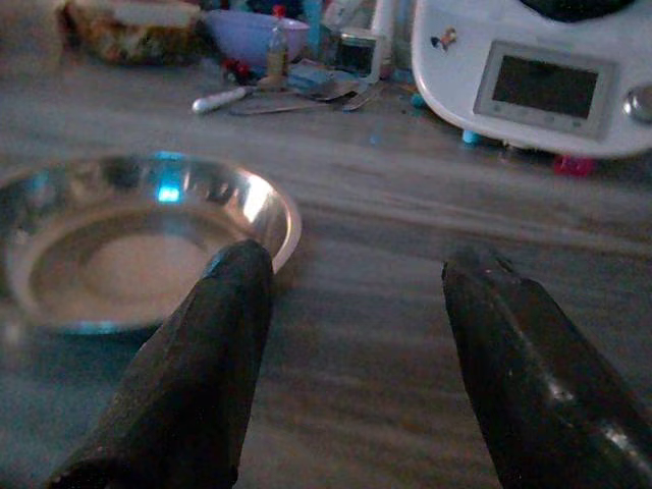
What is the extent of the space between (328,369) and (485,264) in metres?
0.087

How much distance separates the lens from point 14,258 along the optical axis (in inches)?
6.98

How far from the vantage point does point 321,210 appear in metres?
0.255

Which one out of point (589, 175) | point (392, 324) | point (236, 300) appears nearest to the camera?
point (236, 300)

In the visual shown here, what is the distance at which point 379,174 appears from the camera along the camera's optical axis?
1.035 feet

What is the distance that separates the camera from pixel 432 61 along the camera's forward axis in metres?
0.419

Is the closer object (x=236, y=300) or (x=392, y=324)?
(x=236, y=300)

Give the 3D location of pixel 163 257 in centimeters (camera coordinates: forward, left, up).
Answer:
(19.1, 7.5, -0.8)

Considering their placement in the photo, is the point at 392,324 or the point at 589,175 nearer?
the point at 392,324

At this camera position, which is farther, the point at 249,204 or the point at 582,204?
the point at 582,204

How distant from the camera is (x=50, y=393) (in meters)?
0.128

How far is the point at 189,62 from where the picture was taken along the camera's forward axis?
0.537 m

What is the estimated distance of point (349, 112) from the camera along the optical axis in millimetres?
456

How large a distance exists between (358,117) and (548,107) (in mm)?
185

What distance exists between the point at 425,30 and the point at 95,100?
1.075 ft

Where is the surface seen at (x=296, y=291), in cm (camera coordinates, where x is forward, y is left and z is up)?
(18.8, 1.3, -2.4)

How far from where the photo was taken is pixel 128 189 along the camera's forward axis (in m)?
0.220

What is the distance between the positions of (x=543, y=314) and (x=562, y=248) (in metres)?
0.220

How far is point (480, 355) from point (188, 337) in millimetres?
51

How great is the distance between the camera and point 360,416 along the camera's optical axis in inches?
5.42

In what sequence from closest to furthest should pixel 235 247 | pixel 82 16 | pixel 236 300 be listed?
pixel 236 300 → pixel 235 247 → pixel 82 16

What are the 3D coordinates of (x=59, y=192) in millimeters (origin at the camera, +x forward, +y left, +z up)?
(204, 132, 24)

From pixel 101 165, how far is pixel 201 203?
0.054 metres
